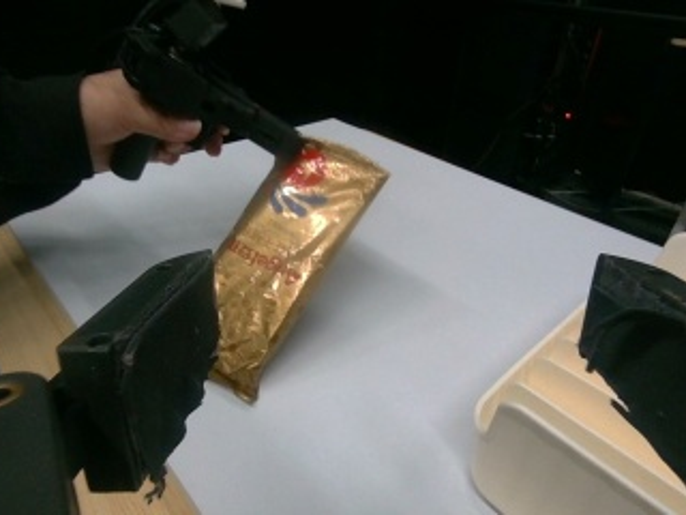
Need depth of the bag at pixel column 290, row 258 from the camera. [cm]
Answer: I'd estimate 33.3 cm.
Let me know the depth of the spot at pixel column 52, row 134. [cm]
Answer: The depth is 31.9 cm.
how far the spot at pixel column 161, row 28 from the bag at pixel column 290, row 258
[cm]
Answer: Close to 17.8 cm.
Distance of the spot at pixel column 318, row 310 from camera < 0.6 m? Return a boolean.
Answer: true
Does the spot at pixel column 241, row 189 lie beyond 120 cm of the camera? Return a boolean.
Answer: false
